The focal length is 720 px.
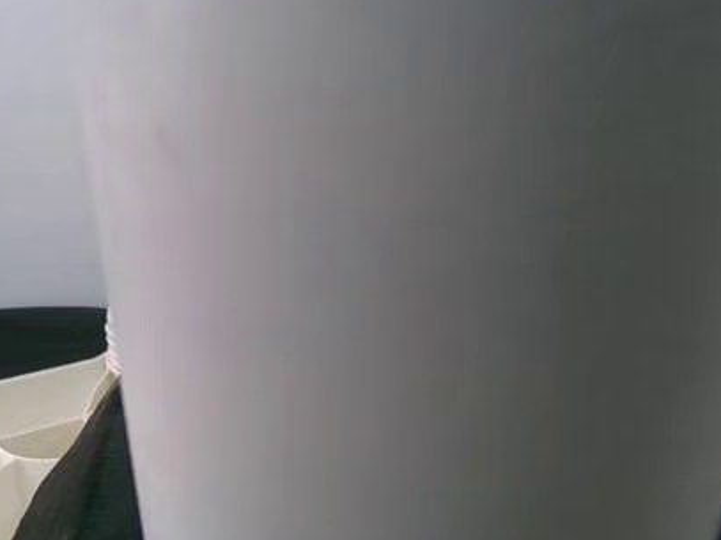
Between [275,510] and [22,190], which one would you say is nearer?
[275,510]

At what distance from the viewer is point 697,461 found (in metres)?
0.060

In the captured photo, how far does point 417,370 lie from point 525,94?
18 mm

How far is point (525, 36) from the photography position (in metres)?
0.040

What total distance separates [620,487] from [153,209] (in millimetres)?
40

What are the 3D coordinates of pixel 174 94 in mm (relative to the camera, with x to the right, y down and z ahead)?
(-12, -11, 45)

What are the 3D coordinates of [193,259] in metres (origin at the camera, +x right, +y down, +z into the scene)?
(-0.011, -0.001, 0.048)

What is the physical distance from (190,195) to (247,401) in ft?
0.048

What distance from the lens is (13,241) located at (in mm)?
435

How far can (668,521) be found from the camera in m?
0.060

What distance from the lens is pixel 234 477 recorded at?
0.171 ft

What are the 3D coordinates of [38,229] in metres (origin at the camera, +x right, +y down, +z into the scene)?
(-0.203, -0.026, 0.433)

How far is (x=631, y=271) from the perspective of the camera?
0.047 meters

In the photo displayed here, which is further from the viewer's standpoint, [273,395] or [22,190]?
[22,190]

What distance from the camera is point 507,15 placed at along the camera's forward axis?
0.130 ft

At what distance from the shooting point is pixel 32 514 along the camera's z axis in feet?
0.209

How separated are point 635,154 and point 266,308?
0.080ft

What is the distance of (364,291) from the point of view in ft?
0.146

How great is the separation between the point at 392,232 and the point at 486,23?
13mm
